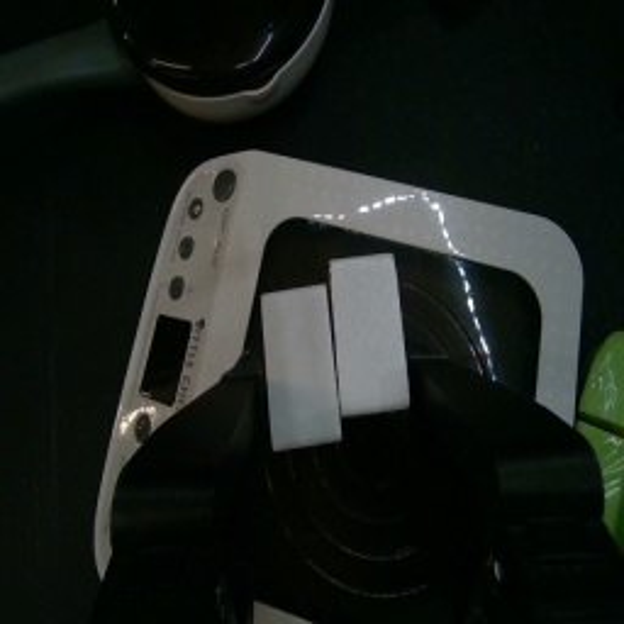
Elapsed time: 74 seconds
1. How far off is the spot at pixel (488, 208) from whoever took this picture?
It's 16.1 cm away.
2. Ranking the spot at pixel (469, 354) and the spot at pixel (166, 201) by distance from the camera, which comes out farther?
The spot at pixel (166, 201) lies farther out.
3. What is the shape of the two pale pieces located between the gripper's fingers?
Rectangular
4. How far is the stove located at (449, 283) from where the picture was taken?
Looks like 15.8 cm.
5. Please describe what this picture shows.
The picture shows a dark gripper over a white toy stove with a black top, with two white rectangular pieces between its fingers, part of a pot above and a green object at the right edge.
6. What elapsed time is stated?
74 seconds
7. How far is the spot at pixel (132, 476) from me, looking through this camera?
The depth is 7.2 cm.
